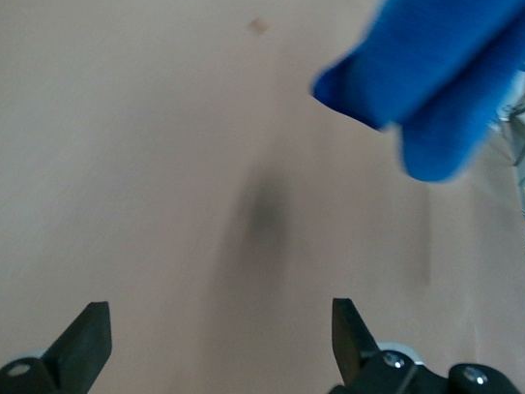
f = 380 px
The sideways and vertical offset from the gripper's axis to the towel at (447, 84) is 0.157 meters right and 0.112 meters up.
Projected onto the approach axis, the distance from the fingertips to the towel at (447, 84) comes to 0.119 meters.
